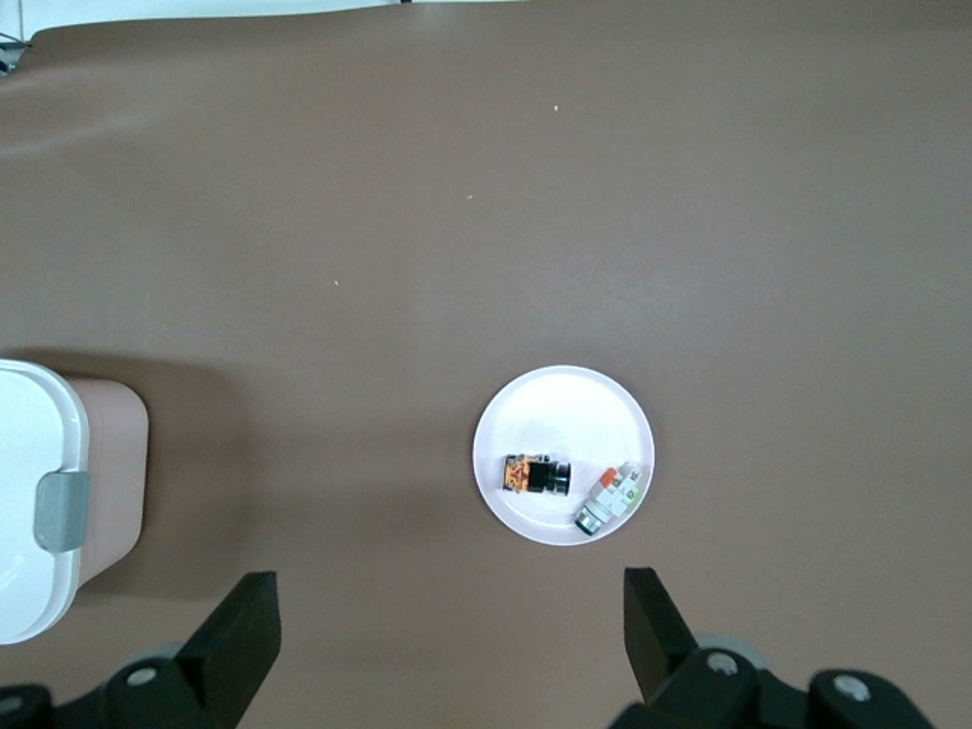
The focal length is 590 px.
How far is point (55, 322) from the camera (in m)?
0.641
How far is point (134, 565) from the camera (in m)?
0.640
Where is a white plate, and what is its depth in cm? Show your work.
Location: (571, 413)
Opposite edges: (473, 455), (653, 455)
Apparent size = 653 - 473 = 180 px
Real size ≈ 18.6 cm
Distance from the camera = focal length × real size / apparent size = 590 × 18.6 / 180 = 61.0 cm
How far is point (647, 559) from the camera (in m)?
0.616
